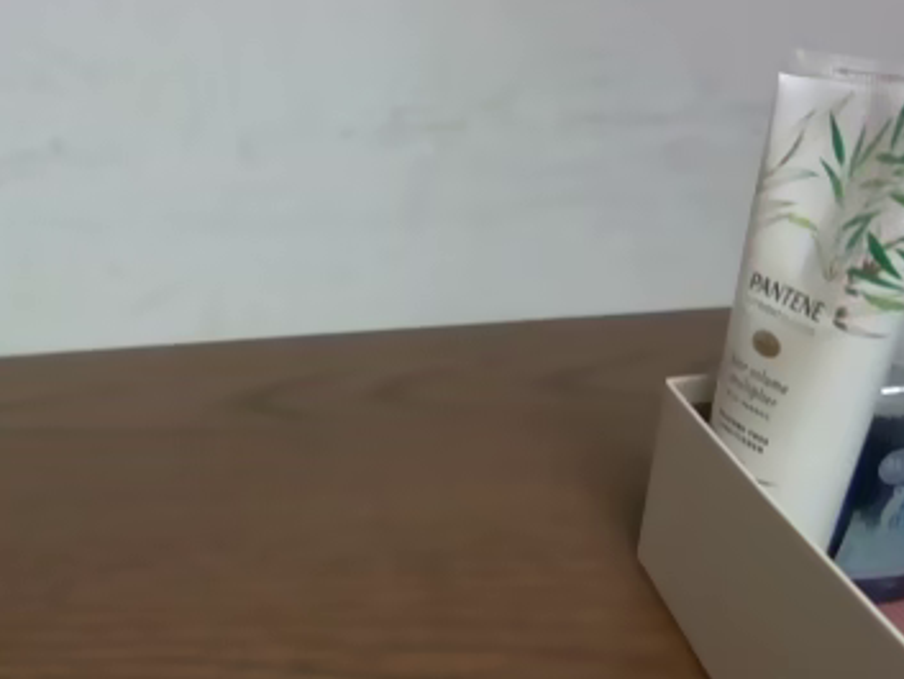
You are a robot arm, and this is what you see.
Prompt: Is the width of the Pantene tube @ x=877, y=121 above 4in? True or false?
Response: False

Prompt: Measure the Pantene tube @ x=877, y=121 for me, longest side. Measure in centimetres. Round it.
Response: Looks like 13cm.

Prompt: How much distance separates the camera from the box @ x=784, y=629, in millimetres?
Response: The box @ x=784, y=629 sits about 259mm away.

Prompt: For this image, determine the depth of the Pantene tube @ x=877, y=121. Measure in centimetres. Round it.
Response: Roughly 24cm from the viewpoint.

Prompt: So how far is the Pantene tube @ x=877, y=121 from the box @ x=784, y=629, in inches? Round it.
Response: That's roughly 6in.

